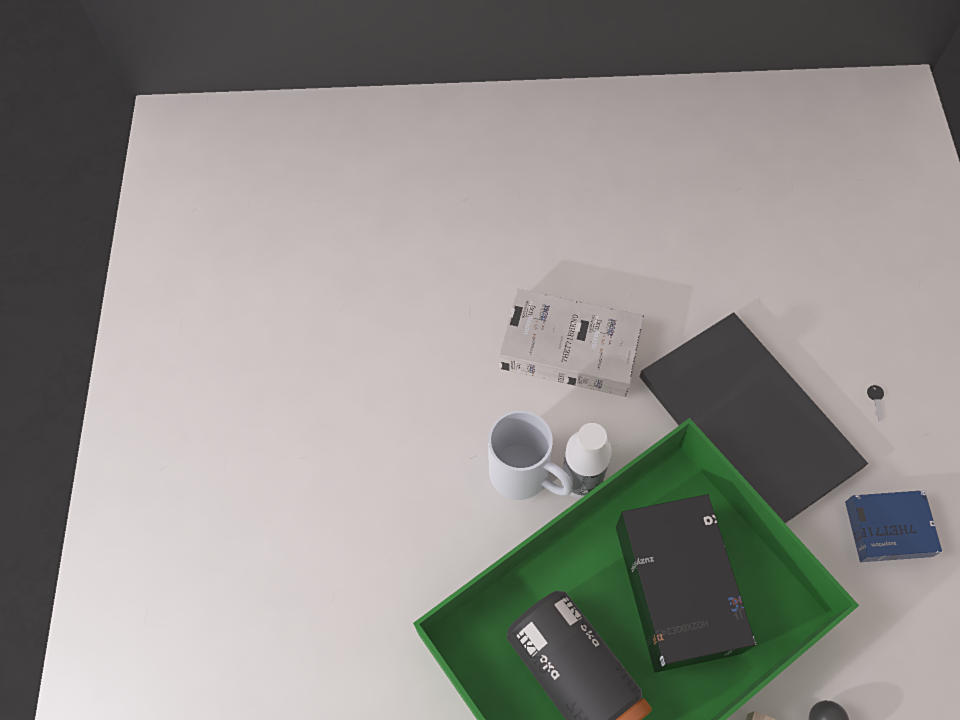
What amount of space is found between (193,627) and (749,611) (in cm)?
61.7

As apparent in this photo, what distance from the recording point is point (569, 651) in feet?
3.081

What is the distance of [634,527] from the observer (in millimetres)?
1007

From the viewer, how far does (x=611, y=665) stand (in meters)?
0.942

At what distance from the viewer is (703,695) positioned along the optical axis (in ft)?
3.260

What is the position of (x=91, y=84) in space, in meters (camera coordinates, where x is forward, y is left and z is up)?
(2.412, 1.004, 0.712)

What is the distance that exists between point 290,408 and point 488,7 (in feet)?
1.936

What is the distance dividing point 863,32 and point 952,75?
1.282 metres

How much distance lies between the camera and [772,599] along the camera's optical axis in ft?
3.398

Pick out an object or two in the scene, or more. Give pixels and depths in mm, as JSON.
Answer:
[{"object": "mug", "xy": [523, 450], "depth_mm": 1116}]

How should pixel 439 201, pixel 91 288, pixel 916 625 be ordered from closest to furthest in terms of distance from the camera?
pixel 916 625 < pixel 439 201 < pixel 91 288

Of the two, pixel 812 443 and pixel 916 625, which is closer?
pixel 916 625

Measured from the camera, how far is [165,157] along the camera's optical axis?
1.320 meters

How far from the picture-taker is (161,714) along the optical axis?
999 mm

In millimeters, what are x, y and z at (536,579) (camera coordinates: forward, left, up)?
(1050, -64, -247)

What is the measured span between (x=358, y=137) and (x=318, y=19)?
0.166 metres

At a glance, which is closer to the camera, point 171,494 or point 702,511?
point 702,511

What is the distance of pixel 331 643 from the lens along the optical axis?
1027mm
